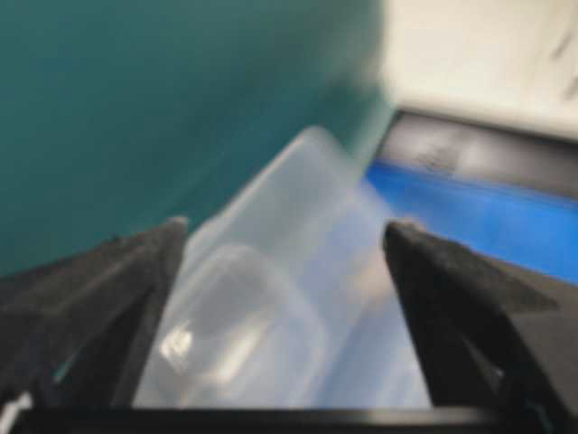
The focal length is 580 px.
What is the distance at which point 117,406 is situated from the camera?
12.2 cm

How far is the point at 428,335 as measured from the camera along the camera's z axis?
0.441ft

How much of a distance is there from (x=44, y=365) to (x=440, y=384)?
0.082 metres

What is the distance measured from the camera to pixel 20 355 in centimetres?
9.0

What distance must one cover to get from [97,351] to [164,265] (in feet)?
0.089

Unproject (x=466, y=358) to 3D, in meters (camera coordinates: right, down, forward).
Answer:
(0.042, 0.033, 0.129)

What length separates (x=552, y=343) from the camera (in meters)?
0.088

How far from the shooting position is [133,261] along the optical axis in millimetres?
126

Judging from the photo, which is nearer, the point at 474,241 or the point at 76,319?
the point at 76,319

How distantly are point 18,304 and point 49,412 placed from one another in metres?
0.019

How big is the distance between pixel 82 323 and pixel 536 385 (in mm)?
76

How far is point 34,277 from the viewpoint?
0.364 feet

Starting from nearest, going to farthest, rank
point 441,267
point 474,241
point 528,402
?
point 528,402 < point 441,267 < point 474,241

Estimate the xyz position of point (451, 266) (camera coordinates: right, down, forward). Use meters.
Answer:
(0.036, 0.011, 0.118)

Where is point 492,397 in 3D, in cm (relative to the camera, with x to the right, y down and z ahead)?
(4.5, 3.8, 11.9)

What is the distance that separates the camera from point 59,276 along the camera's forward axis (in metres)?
0.112

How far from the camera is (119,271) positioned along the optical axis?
118 mm

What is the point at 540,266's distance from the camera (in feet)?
1.924

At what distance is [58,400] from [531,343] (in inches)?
3.03

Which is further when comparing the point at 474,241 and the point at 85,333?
the point at 474,241

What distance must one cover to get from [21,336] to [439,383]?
0.282 feet

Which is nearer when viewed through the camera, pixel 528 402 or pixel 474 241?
pixel 528 402

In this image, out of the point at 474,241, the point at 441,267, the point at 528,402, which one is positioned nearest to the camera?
the point at 528,402
